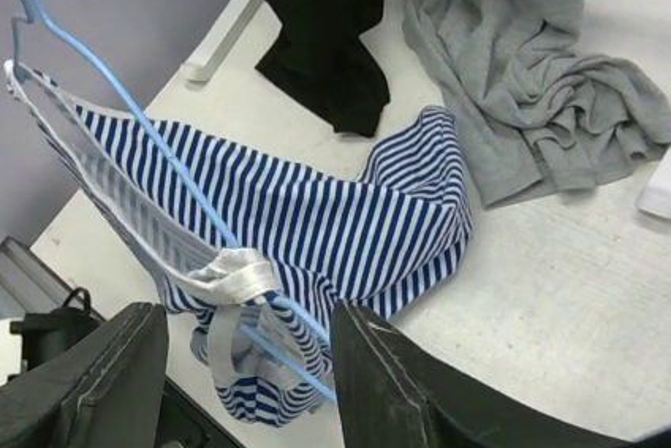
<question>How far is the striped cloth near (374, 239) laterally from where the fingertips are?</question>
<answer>10.1 cm right</answer>
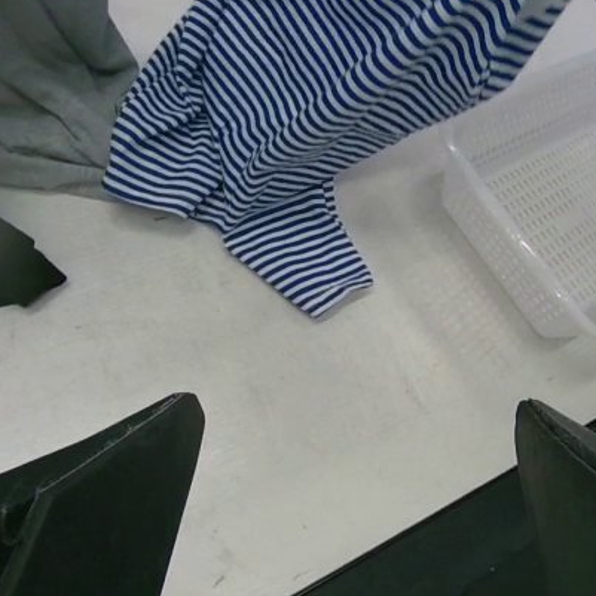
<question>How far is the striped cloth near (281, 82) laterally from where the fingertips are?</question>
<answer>7.8 cm left</answer>
